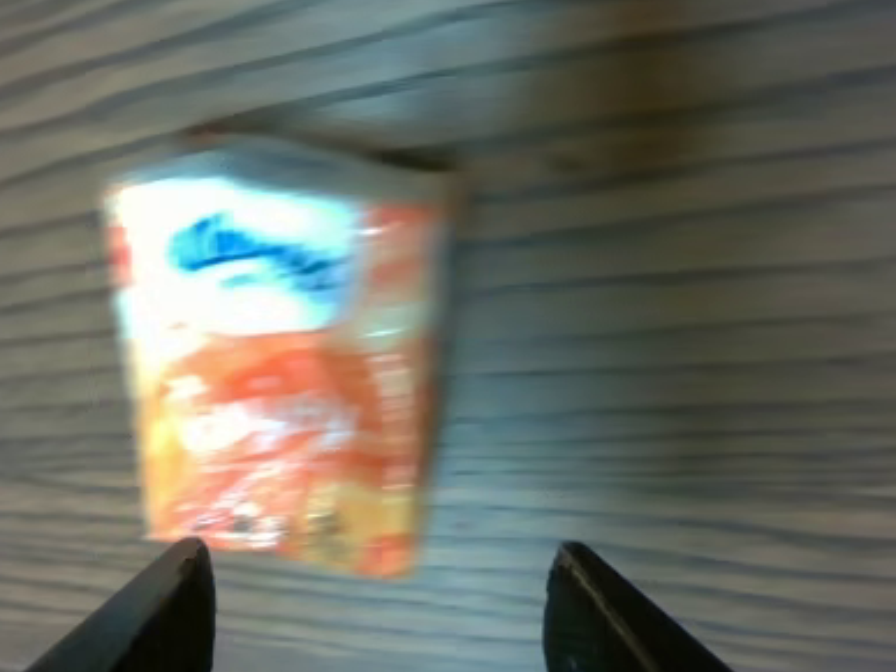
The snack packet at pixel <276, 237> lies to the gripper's left.
